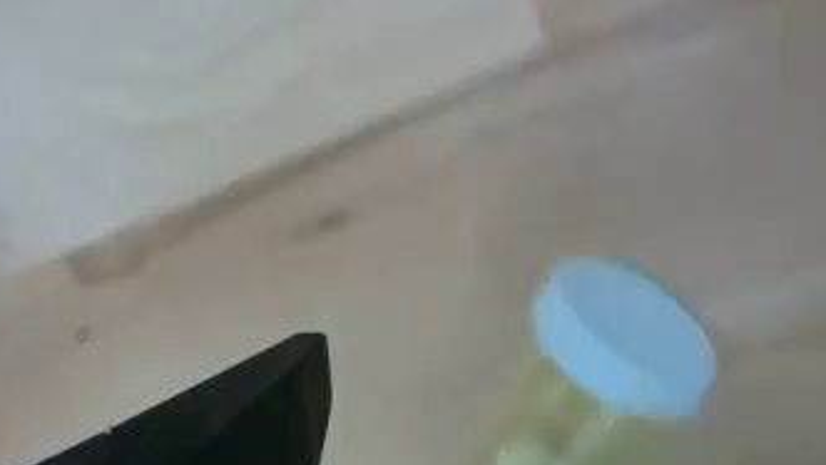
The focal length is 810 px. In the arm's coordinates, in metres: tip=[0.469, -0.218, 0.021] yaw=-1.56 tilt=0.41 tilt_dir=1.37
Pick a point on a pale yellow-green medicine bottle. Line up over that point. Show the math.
Pale yellow-green medicine bottle: at (625, 361)
Where the gripper would land: (641, 314)
Error right in the image ≈ -0.002 m
Error up in the image ≈ -0.009 m
Image right, in the arm's axes = (cos(yaw), sin(yaw)) = (cos(-1.56), sin(-1.56)) = (0.011, -1.000)
Image up, in the arm's axes = (-sin(yaw), cos(yaw)) = (1.000, 0.011)
Move = error right × image right + error up × image up = -0.002 × (0.011, -1.000) + (-0.009) × (1.000, 0.011) = (-0.009, 0.002) m
Target = tip + move = (0.469, -0.218) + (-0.009, 0.002) = (0.460, -0.216) m
Length of the move = √((-0.009)² + 0.002²) = 0.009 m
Already lined up (within 0.02 m)? 0.009 < 0.02, so yes
